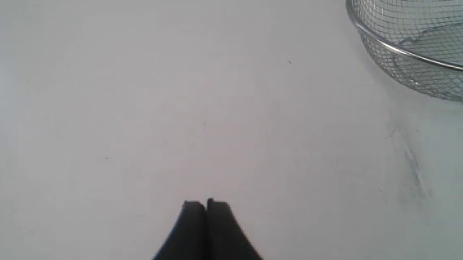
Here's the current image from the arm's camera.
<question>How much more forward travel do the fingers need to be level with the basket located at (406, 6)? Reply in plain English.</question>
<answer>I'd say 337 mm.</answer>
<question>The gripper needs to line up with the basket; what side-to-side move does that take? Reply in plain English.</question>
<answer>212 mm to the right or so.</answer>
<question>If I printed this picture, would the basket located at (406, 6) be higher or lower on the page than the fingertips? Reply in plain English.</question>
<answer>In the picture, the basket located at (406, 6) appears higher than the fingertips.</answer>
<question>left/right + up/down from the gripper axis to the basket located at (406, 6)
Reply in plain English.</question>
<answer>Move 212 mm to the right and 38 mm up.</answer>
